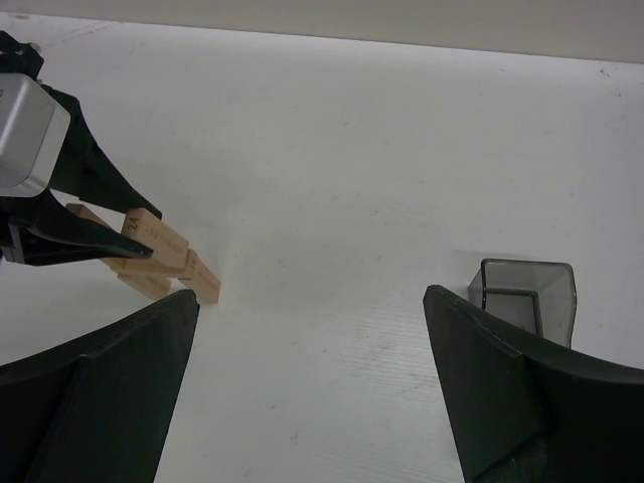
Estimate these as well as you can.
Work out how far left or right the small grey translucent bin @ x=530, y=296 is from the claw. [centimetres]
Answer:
right by 22.0 cm
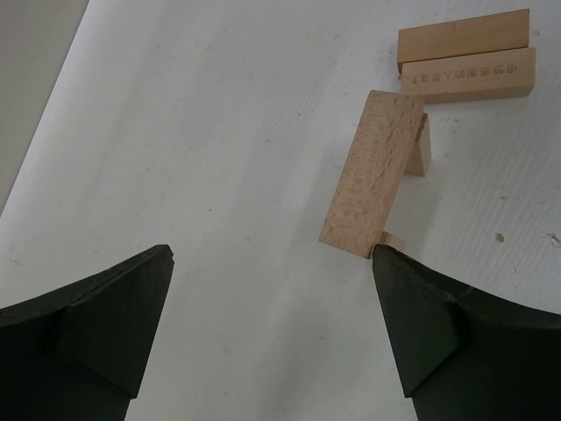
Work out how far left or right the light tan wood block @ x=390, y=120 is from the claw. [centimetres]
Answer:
right by 5.4 cm
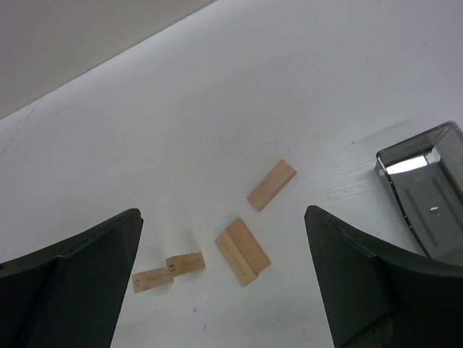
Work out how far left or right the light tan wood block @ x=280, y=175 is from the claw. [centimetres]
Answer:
right by 7.1 cm
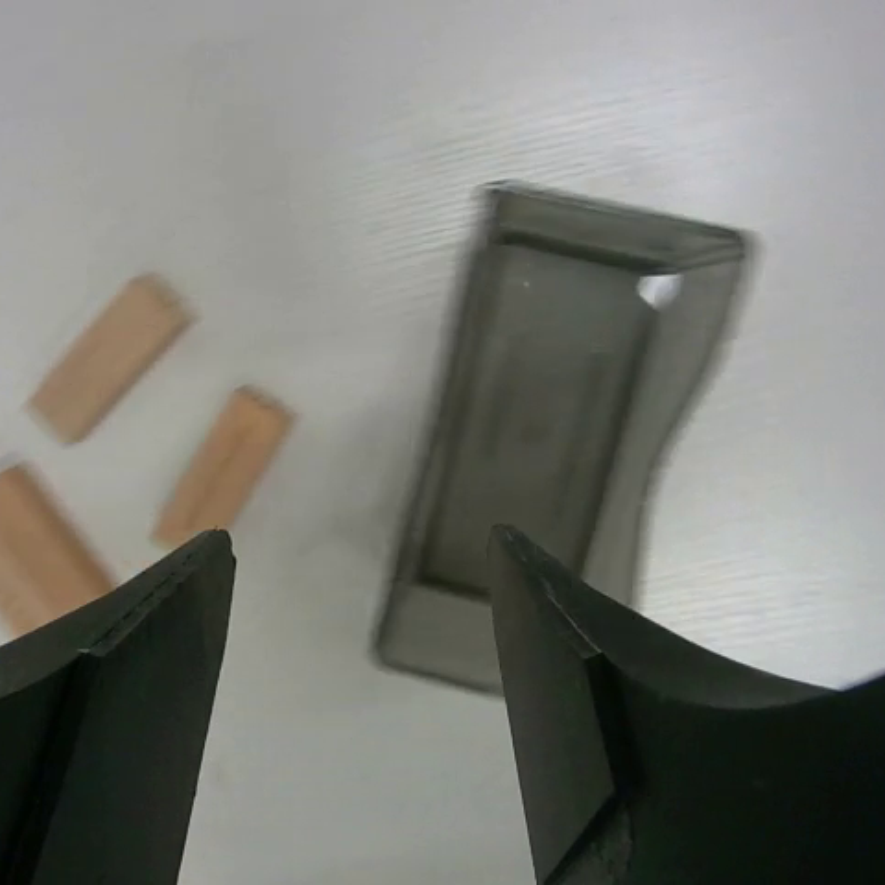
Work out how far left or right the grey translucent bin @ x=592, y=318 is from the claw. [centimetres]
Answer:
right by 8.4 cm
